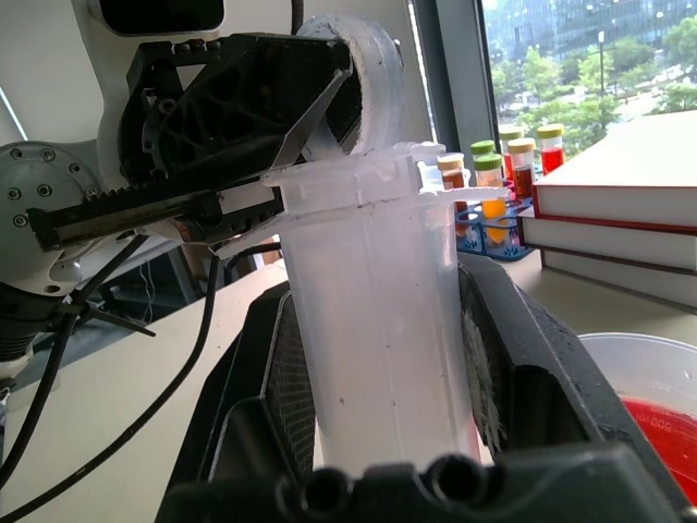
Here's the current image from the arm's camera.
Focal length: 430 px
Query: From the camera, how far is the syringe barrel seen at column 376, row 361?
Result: 8.2 centimeters
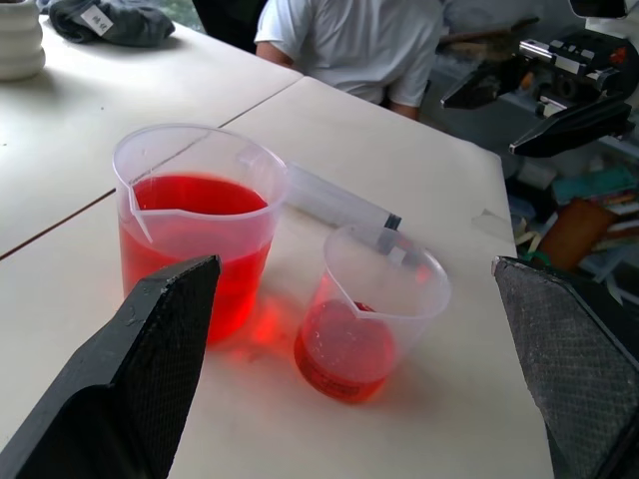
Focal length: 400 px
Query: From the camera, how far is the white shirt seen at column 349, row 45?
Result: 97.3 centimeters
